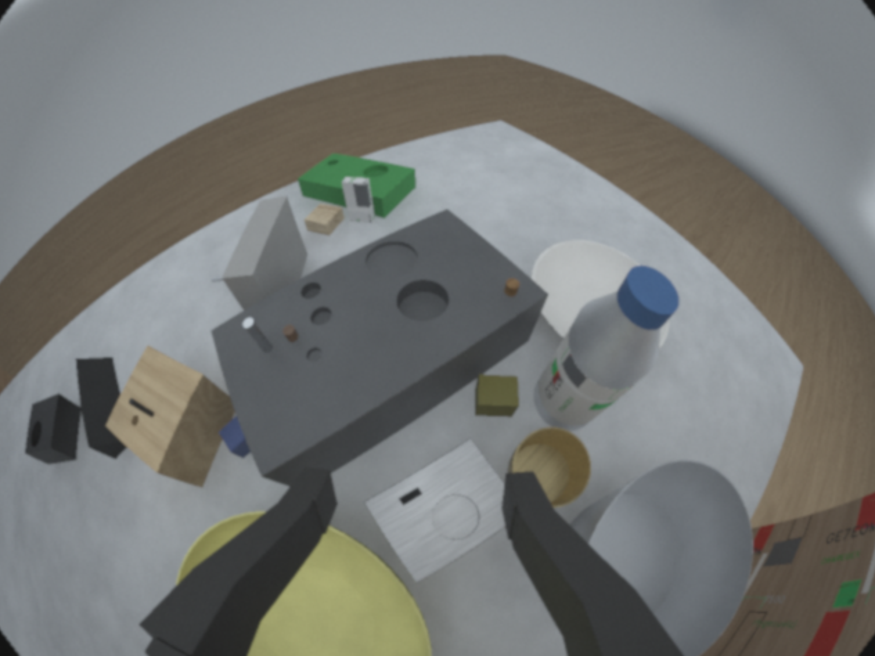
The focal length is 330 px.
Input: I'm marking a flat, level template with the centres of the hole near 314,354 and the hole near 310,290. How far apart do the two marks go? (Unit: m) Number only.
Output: 0.053
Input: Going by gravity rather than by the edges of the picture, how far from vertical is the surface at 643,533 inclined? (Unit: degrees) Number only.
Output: 90
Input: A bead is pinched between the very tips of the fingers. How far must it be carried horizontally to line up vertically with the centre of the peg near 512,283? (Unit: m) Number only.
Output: 0.144
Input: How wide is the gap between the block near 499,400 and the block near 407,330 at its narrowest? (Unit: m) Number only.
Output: 0.005
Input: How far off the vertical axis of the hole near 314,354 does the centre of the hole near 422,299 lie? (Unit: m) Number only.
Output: 0.079
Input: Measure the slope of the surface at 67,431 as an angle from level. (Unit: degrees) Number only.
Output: 90
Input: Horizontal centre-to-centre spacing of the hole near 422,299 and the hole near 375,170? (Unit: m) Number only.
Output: 0.242
